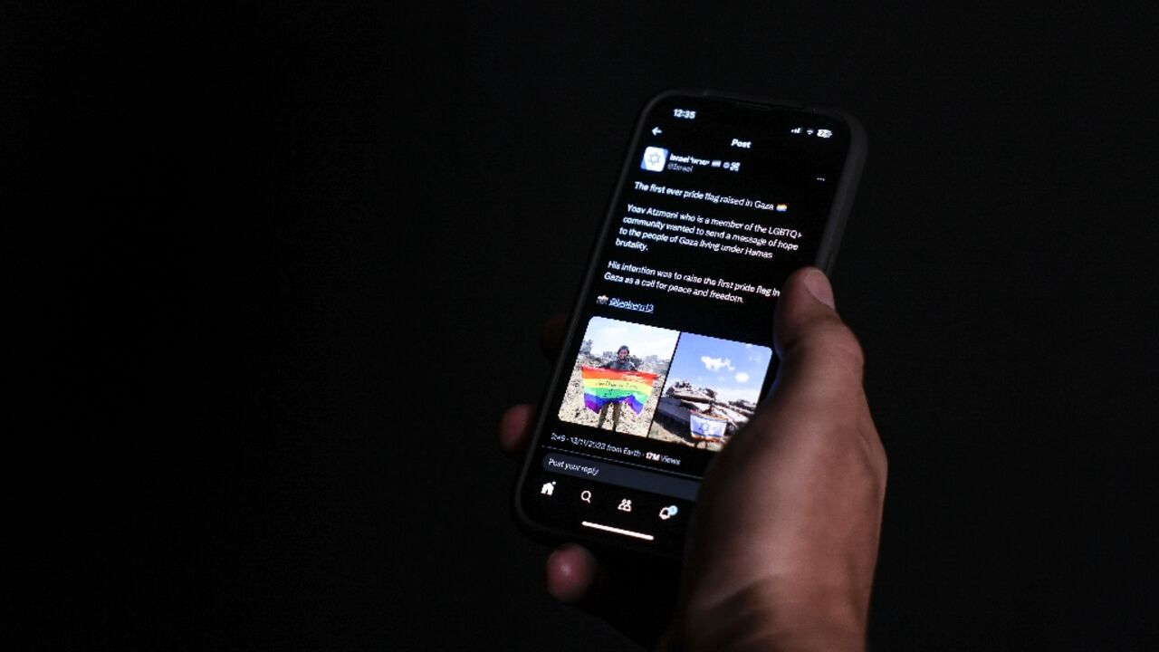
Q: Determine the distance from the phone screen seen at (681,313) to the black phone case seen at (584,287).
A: My estimate is 3.4 cm.
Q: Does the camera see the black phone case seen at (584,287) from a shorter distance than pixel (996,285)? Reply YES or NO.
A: YES.
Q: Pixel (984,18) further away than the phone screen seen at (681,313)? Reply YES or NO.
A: YES.
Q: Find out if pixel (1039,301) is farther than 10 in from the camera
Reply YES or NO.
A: YES.
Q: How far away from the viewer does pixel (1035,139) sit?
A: Depth: 57.7 cm.
